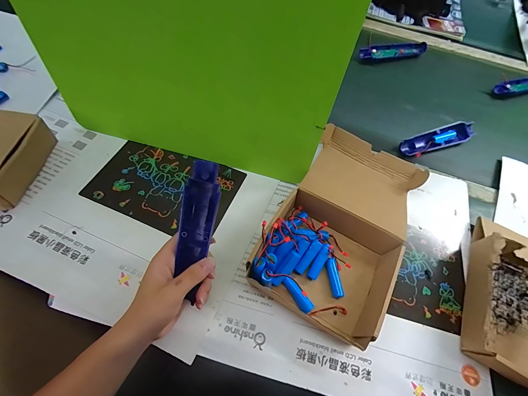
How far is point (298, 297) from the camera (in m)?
0.339
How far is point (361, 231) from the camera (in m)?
0.362
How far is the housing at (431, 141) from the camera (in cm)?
51.4
